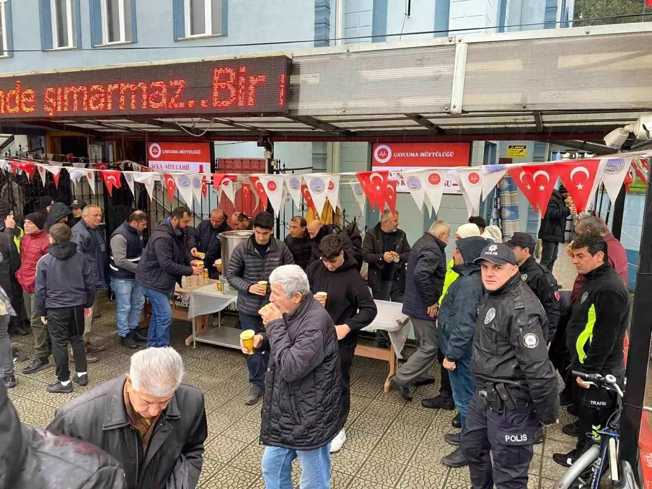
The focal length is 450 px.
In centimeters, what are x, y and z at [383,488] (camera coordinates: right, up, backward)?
(45, -191, -353)

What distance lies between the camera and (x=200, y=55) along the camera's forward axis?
8.62 m

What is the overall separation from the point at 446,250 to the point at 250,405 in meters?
4.75

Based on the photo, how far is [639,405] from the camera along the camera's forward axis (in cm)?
286

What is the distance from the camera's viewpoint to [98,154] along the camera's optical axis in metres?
9.30

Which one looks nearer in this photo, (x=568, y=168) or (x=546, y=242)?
(x=568, y=168)

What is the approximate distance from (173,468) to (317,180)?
3.62 m

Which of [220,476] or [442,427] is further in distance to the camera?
[442,427]

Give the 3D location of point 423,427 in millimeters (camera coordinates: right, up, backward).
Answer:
(956, -1792, -4414)

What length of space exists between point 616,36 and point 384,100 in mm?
1816

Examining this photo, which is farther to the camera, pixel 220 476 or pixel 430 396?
pixel 430 396

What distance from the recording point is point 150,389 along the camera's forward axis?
76.2 inches

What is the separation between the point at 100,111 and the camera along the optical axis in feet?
17.7

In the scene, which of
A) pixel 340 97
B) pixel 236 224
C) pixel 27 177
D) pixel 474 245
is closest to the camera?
pixel 474 245

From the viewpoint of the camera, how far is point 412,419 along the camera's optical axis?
4.56 meters

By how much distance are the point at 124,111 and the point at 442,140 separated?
3.98m

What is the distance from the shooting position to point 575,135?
5.40 meters

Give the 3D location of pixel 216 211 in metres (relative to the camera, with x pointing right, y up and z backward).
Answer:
(-1.74, 0.53, -7.17)

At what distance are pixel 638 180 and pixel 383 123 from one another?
7924mm

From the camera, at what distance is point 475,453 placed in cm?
305

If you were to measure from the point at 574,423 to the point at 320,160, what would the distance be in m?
5.81

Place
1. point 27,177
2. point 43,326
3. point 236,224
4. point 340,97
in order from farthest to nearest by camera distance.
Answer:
point 27,177 > point 236,224 > point 43,326 > point 340,97

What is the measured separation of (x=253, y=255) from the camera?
4.66m
